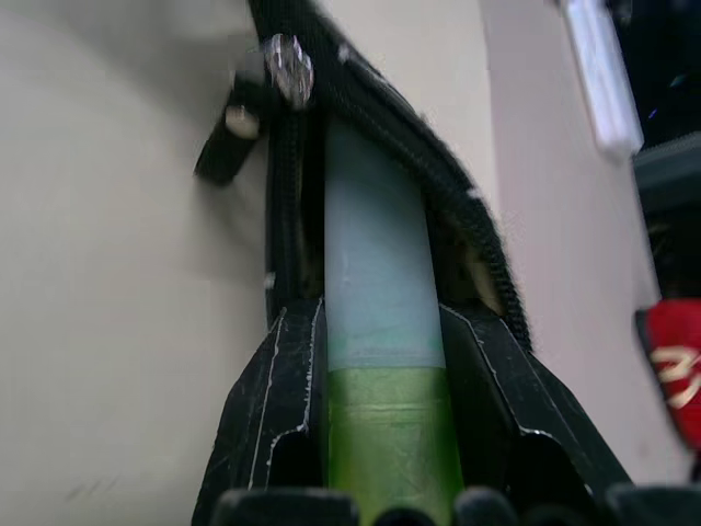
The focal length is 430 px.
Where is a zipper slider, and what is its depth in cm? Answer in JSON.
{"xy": [287, 60], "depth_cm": 9.6}
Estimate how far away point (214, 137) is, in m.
0.12
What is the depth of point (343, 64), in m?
0.09
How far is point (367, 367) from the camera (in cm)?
8.1
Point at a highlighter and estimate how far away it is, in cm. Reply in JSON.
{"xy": [380, 252], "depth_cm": 9.1}
